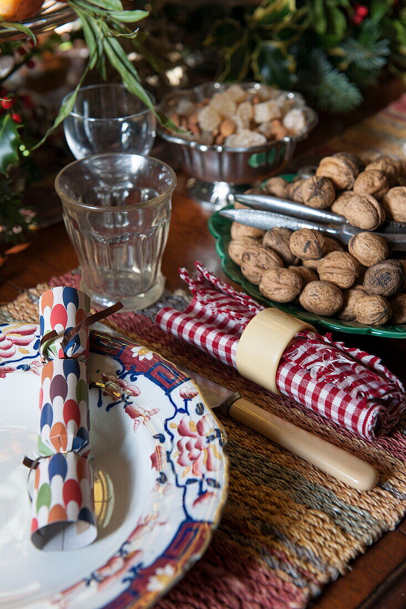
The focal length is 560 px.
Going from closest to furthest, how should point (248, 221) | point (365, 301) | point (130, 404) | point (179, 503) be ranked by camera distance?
point (179, 503)
point (130, 404)
point (365, 301)
point (248, 221)

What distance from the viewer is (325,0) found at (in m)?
1.03

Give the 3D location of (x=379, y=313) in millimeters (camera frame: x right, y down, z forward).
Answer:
(156, 8, 499)

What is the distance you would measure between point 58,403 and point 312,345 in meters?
0.21

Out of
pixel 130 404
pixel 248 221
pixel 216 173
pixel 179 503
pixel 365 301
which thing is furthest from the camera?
pixel 216 173

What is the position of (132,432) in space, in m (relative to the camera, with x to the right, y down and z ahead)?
(-0.05, 0.09, 0.41)

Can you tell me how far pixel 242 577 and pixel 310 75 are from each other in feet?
3.15

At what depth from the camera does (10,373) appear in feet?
1.45

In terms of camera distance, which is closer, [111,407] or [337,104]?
[111,407]

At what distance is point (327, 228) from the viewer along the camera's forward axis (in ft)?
1.91

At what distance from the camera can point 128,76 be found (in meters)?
0.64

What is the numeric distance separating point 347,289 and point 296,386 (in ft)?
0.44

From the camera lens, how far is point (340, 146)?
942mm

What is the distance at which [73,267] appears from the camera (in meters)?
0.69

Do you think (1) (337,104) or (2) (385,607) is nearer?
(2) (385,607)

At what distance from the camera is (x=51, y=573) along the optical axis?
0.32 m

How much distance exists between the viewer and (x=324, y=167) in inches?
24.8

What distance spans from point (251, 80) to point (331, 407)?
0.78 m

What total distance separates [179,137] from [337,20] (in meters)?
0.49

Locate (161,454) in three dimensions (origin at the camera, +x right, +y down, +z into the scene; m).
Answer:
(-0.03, 0.10, 0.38)

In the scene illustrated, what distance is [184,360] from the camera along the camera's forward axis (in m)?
0.54

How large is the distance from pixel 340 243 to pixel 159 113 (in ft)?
0.84

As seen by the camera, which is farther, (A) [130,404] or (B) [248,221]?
(B) [248,221]
